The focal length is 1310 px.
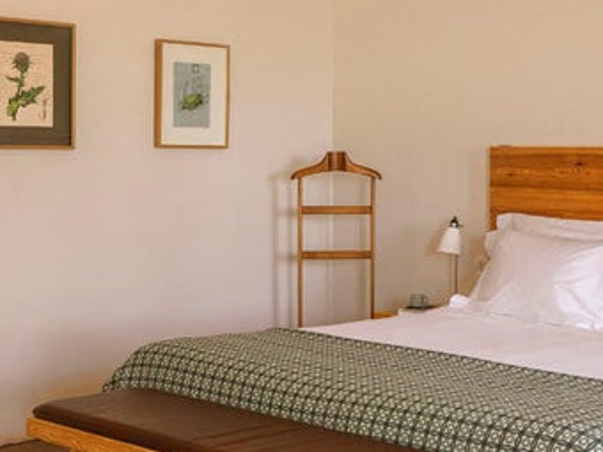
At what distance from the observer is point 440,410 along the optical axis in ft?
11.0

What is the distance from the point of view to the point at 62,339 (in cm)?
587

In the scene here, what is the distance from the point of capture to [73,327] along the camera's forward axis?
5891mm

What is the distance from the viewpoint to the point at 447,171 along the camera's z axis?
20.2ft

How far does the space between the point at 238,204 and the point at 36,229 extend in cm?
103

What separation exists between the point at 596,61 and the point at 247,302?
211 cm

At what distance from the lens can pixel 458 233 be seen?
5.85 m

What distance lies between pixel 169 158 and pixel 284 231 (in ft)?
2.40

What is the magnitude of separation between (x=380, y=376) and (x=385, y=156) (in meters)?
2.73

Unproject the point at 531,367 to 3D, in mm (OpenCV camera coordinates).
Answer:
(702, 437, 3975)

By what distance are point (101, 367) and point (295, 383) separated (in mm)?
2353

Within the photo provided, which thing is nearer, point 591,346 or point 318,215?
point 591,346

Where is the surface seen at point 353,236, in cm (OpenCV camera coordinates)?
(27, 5, 665)

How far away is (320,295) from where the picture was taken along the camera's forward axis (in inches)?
263

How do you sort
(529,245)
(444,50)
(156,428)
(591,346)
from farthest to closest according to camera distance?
(444,50) > (529,245) > (591,346) > (156,428)

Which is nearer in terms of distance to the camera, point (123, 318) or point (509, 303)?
point (509, 303)

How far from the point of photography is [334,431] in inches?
140

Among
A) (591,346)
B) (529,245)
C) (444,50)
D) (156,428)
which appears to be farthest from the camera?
(444,50)

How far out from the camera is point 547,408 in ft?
10.9

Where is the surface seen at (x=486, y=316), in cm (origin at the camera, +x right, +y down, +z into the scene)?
(72, 35, 507)

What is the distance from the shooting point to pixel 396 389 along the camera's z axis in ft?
11.9

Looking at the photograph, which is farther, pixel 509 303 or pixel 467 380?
pixel 509 303

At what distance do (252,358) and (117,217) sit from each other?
6.70ft
